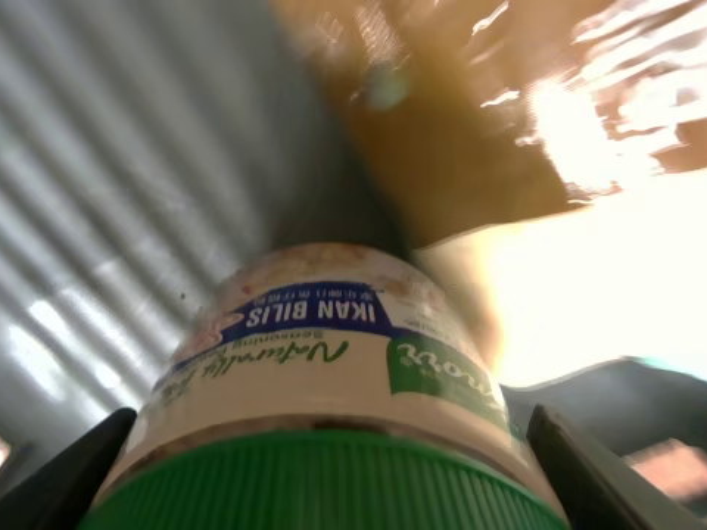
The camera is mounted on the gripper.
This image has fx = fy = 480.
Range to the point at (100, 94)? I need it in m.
0.111 m
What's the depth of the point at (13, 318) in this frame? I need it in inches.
5.3 in
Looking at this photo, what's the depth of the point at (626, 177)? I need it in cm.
8.1 cm
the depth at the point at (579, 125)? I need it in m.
0.077 m
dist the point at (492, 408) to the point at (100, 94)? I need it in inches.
4.3 in
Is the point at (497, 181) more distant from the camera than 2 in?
Yep
